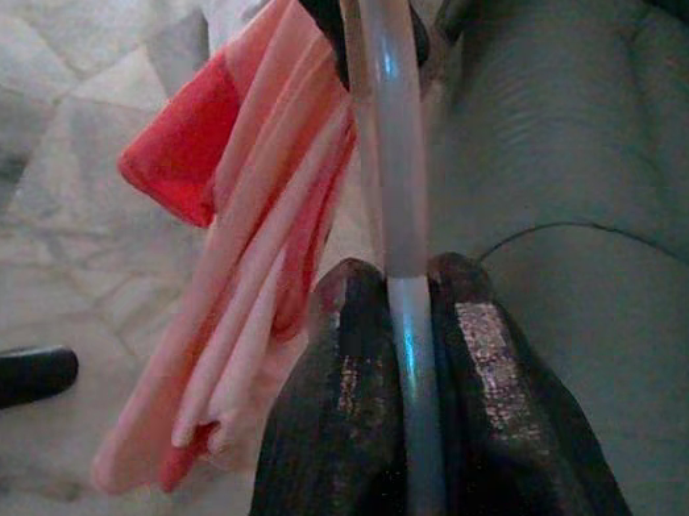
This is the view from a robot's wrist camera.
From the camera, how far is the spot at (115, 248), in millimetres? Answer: It's 794 mm away.
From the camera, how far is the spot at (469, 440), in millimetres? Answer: It's 60 mm away.
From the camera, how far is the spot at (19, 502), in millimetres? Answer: It's 635 mm away.
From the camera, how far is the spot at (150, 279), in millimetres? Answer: It's 793 mm away.
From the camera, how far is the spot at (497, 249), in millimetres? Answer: It's 577 mm away.
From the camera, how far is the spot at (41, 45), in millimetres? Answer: It's 890 mm away.
